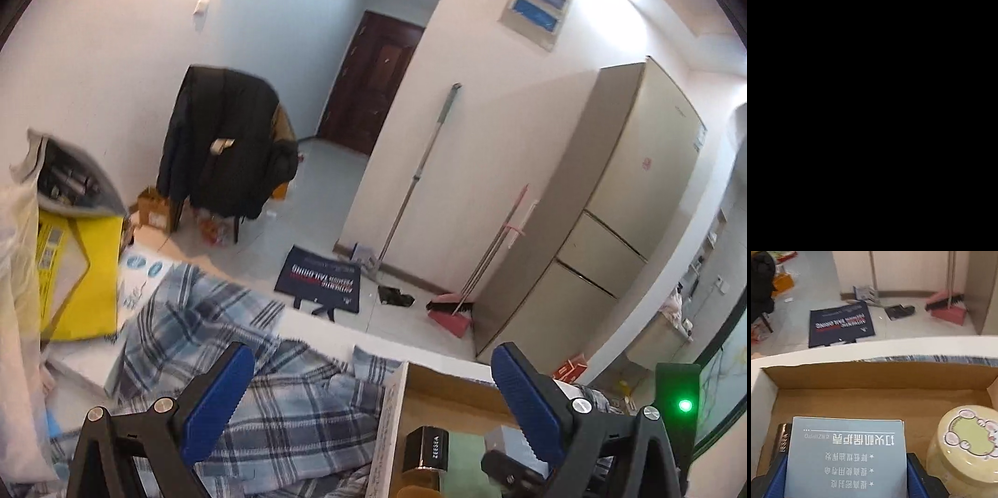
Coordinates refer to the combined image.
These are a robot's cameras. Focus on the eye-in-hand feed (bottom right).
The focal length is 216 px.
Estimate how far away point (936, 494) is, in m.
0.08
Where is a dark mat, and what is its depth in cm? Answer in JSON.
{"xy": [840, 323], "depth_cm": 139.7}
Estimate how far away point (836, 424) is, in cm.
11.6
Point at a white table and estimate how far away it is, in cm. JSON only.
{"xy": [880, 346], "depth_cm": 25.6}
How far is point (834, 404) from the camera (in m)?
0.21
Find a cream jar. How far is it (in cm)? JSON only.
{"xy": [977, 454], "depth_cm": 11.1}
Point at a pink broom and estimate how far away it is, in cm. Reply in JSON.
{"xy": [949, 307], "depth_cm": 120.5}
